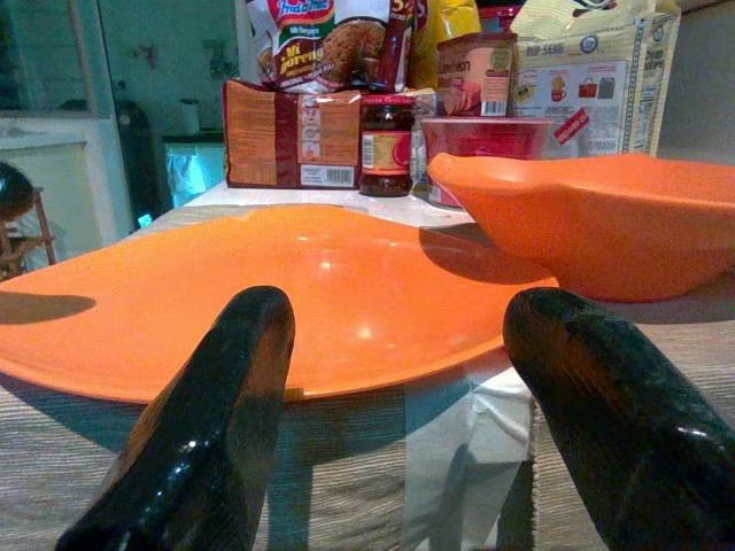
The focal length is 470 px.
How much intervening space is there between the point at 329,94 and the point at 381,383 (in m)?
0.468

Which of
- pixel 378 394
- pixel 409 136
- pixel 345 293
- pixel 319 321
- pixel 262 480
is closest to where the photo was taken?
pixel 262 480

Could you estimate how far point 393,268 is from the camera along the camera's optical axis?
0.252 m

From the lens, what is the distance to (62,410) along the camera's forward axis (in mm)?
151

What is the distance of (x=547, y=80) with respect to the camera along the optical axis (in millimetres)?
503

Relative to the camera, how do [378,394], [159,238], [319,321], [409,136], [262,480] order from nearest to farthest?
[262,480] → [378,394] → [319,321] → [159,238] → [409,136]

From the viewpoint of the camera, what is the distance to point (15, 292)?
0.648 feet

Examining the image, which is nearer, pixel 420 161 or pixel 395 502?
pixel 395 502

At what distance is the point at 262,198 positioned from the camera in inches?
20.17

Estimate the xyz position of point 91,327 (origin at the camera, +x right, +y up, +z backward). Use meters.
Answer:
(-0.109, -0.022, -0.182)

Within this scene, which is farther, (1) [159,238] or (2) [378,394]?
(1) [159,238]

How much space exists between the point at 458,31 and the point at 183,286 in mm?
454

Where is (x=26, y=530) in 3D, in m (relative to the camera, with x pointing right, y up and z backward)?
(-0.125, -0.095, -0.171)

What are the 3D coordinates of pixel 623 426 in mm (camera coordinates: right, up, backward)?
(35, -21, -65)

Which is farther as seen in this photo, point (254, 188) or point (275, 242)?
point (254, 188)

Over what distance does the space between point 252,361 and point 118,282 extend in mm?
184

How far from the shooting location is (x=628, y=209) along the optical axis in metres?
0.167

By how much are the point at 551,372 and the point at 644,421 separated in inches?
0.94

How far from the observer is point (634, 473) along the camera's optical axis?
63 mm

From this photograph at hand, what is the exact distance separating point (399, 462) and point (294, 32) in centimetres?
49.1

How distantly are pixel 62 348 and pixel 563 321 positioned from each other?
0.165m

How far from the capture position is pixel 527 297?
0.095 metres

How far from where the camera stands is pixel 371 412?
158 millimetres
